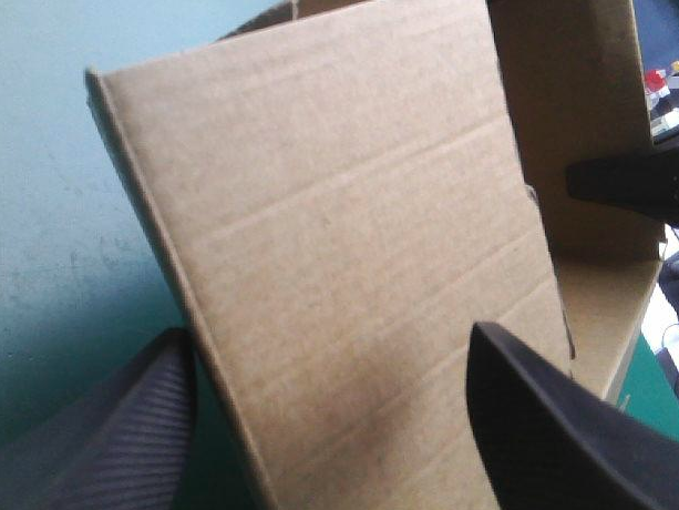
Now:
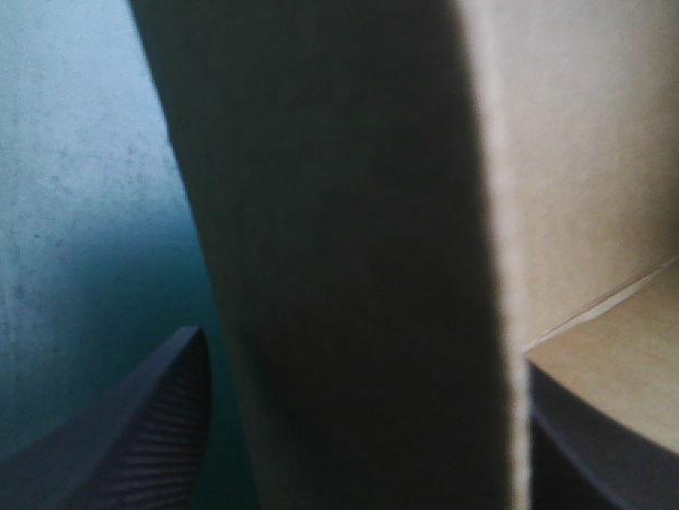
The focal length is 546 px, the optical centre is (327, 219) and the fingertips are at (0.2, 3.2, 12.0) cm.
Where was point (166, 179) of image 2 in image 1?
[109, 275]
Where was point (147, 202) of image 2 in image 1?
[98, 300]
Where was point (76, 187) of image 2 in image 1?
[35, 301]
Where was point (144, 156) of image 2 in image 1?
[86, 260]
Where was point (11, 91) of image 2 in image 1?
out of view
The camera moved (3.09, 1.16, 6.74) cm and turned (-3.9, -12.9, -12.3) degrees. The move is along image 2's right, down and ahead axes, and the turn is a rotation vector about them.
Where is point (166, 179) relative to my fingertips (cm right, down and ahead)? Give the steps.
Match in image 1: (109, 275)
Lens distortion: small
With the camera's turn undone = (109, 275) rotated by (3.9, 12.9, 12.3) degrees = (239, 204)
Shift in x = 239 - 166 = 73 px
Pixels from centre = 239 - 327 = -88 px
Depth = (focal length * move right - pixels from centre * move ahead) / shift = (546 * 3.09 - (-88) * 6.74) / 73 = (1687.14 - (-593.12)) / 73 = 2280.26 / 73 = 31.2 cm
Right of the camera = (x - centre x) * depth / focal length = (166 - 327) * 31.2 / 546 = -9.2 cm
Down from the camera = (y - centre y) * depth / focal length = (179 - 219) * 31.2 / 546 = -2.3 cm
From the fingertips = (right, down, depth) - fingertips = (-9.2, -2.3, 31.2) - (0.2, 3.2, 12.0) = (-9.4, -5.5, 19.2) cm
Would closing now pinch that exact spot? no
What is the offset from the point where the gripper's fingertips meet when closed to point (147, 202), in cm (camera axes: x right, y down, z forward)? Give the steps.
Match in image 1: (98, 300)
Lens distortion: small
With the camera's turn undone = (98, 300) rotated by (3.9, 12.9, 12.3) degrees = (225, 224)
Shift in x = 225 - 147 = 78 px
Pixels from centre = 225 - 327 = -102 px
Depth = (focal length * move right - pixels from centre * move ahead) / shift = (546 * 3.09 - (-102) * 6.74) / 78 = (1687.14 - (-687.48)) / 78 = 2374.62 / 78 = 30.4 cm
Right of the camera = (x - centre x) * depth / focal length = (147 - 327) * 30.4 / 546 = -10.0 cm
Down from the camera = (y - centre y) * depth / focal length = (202 - 219) * 30.4 / 546 = -0.9 cm
From the fingertips = (right, down, depth) - fingertips = (-10.0, -0.9, 30.4) - (0.2, 3.2, 12.0) = (-10.2, -4.1, 18.4) cm
Would closing now pinch that exact spot? no
